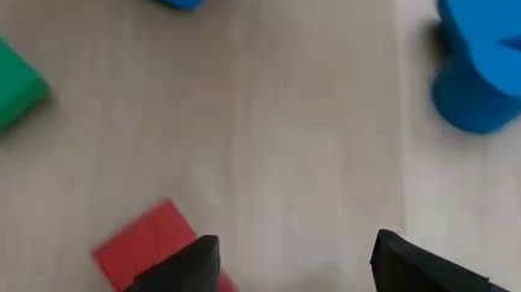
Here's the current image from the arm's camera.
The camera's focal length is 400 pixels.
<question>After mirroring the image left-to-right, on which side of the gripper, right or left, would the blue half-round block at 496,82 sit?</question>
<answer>left</answer>
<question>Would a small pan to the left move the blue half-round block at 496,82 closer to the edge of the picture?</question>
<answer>yes</answer>
